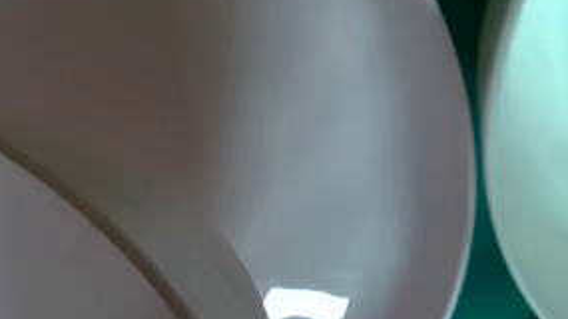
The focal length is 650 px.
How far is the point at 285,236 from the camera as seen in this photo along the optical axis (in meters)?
0.149

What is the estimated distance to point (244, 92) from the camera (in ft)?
0.457

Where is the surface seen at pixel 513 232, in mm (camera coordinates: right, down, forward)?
(42, 13, 118)

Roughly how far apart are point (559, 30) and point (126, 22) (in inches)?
3.49

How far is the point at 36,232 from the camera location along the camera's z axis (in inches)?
5.73

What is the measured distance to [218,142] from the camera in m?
0.142

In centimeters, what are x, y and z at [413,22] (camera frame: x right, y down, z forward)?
(2.5, -2.6, 12.7)

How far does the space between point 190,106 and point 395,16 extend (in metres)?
0.046

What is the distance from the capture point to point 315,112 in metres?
0.141

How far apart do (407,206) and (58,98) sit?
7.9 centimetres

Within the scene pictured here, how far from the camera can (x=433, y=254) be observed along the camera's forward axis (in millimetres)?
141

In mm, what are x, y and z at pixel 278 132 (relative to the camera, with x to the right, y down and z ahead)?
(-1, -5, 142)

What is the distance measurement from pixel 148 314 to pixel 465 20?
0.309 feet

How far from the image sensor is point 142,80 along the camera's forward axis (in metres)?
0.138

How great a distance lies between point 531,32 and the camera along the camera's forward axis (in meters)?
0.136

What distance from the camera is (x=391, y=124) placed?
5.43 inches

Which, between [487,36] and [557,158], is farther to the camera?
[557,158]

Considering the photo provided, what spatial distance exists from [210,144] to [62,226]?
3.8cm

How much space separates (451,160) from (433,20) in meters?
0.028

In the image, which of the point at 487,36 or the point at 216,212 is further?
the point at 216,212
